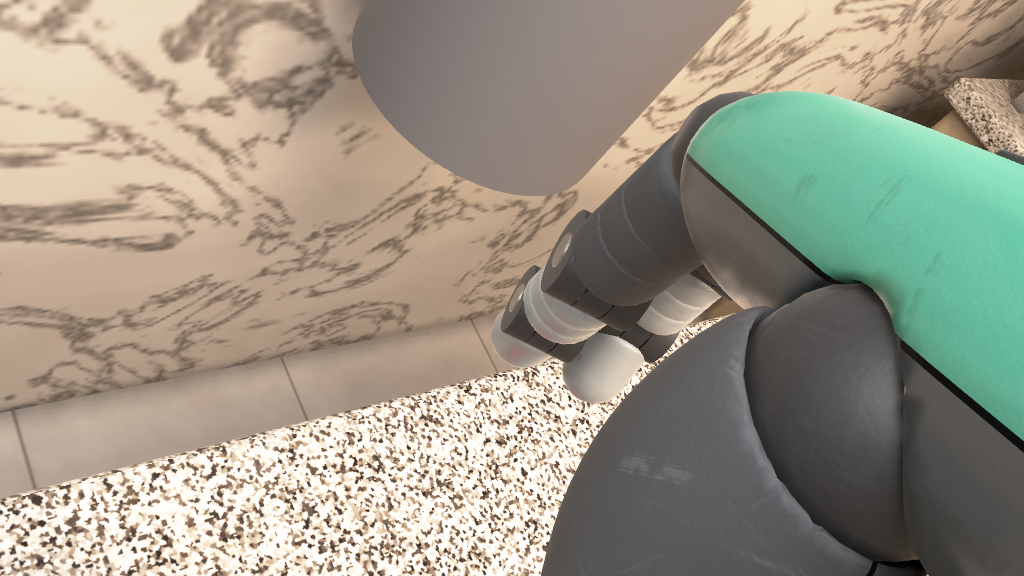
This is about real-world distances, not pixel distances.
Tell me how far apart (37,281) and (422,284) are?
27.57 inches

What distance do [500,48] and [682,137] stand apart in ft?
2.141

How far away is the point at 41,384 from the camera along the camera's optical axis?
53.89 inches

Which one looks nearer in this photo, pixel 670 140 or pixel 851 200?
pixel 851 200

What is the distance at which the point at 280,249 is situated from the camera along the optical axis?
4.424 ft

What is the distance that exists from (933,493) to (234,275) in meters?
1.349

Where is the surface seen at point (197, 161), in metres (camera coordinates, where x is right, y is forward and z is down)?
(-0.374, 1.083, -0.151)

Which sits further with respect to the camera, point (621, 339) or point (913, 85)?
point (913, 85)

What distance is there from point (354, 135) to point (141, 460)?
2.191ft

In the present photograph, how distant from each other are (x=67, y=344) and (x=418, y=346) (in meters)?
0.716

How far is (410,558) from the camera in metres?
0.646

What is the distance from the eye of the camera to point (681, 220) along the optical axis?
0.546ft

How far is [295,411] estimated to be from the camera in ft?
5.378

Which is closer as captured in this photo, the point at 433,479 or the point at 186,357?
the point at 433,479

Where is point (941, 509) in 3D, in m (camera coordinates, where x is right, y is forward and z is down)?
(0.038, 0.081, 0.020)

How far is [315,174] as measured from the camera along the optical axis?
4.005 feet

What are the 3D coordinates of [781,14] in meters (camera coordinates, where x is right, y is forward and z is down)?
(0.424, 1.431, -0.430)

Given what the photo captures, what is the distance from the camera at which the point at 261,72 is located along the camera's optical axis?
3.284ft

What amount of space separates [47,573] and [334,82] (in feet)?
2.247

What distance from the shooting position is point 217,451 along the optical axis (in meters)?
0.619

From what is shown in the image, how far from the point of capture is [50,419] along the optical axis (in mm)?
1417

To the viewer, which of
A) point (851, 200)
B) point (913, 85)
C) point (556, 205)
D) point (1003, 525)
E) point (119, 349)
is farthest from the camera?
point (913, 85)

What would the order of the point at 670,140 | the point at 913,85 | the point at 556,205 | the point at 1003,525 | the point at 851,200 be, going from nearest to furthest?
the point at 1003,525, the point at 851,200, the point at 670,140, the point at 556,205, the point at 913,85
